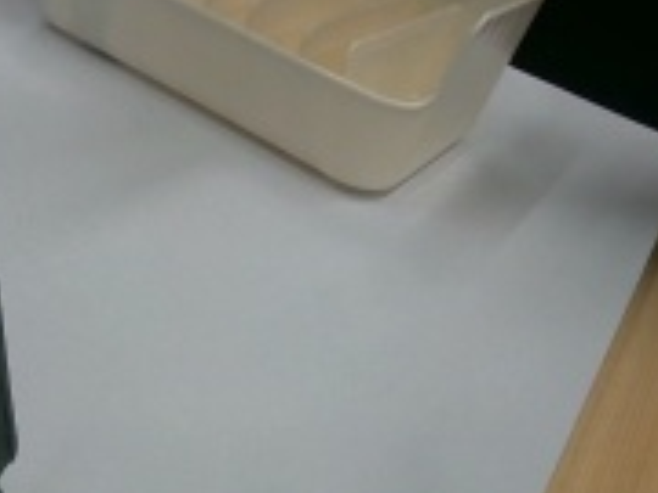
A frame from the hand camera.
From the look of it, the surface at (396, 82) is 38 cm from the camera.
Measured in 3D, the distance from the tray near (272, 67) to the surface at (407, 228) is 9 cm.
The surface at (235, 191) sits 34 cm from the camera.
Ranking the tray near (272, 67) and the surface at (458, 403) by depth, the farther comes out as the tray near (272, 67).
The surface at (126, 104) appears at a camera distance of 37 cm.
